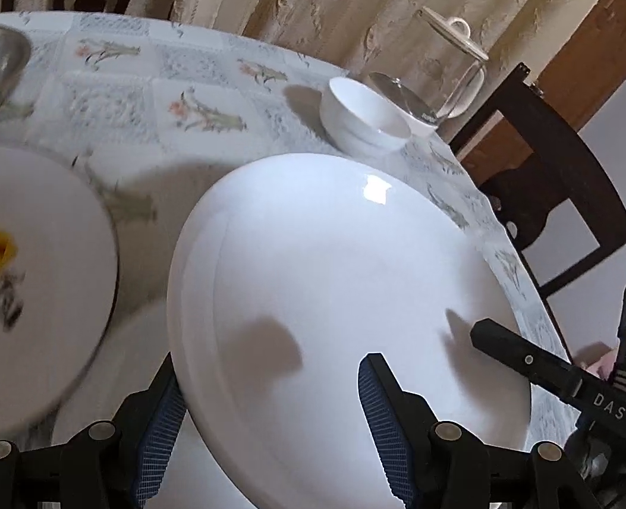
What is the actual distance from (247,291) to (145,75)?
300mm

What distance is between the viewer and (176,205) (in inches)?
9.67

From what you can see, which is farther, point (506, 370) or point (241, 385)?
point (506, 370)

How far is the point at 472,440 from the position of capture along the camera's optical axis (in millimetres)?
74

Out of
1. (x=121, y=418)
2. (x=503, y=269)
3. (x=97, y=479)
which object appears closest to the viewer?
(x=97, y=479)

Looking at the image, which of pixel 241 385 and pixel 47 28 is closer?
pixel 241 385

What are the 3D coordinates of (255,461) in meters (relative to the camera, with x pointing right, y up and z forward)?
(-0.016, -0.062, 0.096)

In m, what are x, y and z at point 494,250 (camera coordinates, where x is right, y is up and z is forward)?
(0.261, 0.007, 0.478)

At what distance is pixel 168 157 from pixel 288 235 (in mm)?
152

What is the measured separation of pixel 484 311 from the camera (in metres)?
0.216

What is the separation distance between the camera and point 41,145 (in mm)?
210

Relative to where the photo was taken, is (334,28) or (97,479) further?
(334,28)

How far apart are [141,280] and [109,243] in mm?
40

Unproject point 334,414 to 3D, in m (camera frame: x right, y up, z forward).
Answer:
(0.011, -0.070, 0.150)

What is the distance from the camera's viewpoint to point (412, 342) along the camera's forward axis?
19.3 cm

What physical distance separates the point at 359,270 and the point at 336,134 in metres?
0.229

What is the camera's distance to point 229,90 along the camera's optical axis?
0.370 meters

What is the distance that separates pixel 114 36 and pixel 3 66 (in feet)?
0.576

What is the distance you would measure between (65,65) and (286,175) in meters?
0.290

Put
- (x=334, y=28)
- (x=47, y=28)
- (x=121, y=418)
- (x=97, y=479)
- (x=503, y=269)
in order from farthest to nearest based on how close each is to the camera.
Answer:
1. (x=334, y=28)
2. (x=503, y=269)
3. (x=47, y=28)
4. (x=121, y=418)
5. (x=97, y=479)

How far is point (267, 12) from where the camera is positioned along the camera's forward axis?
2.086 ft

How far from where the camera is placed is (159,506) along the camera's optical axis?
0.442ft

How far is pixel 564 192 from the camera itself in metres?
0.578
